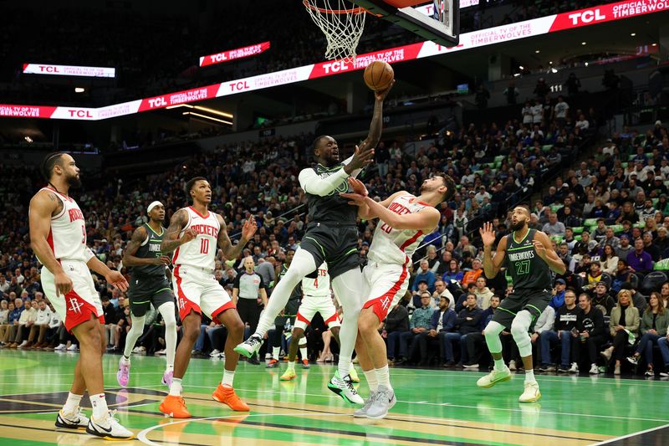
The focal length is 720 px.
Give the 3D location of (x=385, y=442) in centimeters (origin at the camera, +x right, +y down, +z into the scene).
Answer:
(37, 159, 525)

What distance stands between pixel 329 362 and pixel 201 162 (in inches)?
848

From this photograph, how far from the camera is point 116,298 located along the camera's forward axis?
1919 cm

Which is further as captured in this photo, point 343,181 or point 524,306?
point 524,306

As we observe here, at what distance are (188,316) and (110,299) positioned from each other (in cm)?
1358

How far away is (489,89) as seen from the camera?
1097 inches

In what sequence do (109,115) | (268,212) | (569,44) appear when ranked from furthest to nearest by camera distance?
(109,115)
(569,44)
(268,212)

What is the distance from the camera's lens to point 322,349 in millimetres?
15359

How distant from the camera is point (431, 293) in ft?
48.2

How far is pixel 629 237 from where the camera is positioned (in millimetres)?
14047

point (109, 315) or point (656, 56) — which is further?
point (656, 56)

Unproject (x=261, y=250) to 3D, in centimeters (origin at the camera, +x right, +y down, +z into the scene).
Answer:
(-200, 75, 1977)

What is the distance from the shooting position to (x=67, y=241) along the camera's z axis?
5.66 meters

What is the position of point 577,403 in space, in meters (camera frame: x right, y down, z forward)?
(2.63, 1.95, 7.83)

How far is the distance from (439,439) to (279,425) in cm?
140

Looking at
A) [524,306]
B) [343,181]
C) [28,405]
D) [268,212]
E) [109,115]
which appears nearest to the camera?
[343,181]

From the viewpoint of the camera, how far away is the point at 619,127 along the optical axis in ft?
73.2

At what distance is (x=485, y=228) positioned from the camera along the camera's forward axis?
831cm

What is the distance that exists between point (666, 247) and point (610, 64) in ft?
47.9

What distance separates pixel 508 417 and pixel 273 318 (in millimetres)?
2430

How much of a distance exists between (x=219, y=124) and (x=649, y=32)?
2368 centimetres

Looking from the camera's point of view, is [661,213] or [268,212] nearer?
[661,213]

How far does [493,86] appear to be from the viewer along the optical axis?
27891mm
